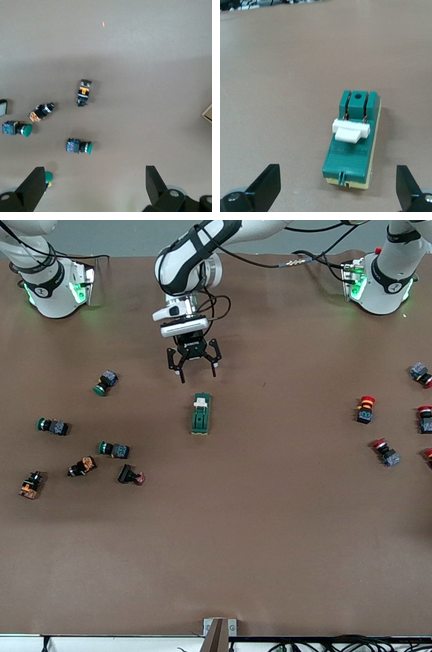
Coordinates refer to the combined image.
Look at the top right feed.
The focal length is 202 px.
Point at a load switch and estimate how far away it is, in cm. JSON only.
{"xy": [352, 139], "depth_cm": 19.4}
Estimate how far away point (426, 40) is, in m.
0.404
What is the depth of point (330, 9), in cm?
61.3
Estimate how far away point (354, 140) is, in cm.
19.3
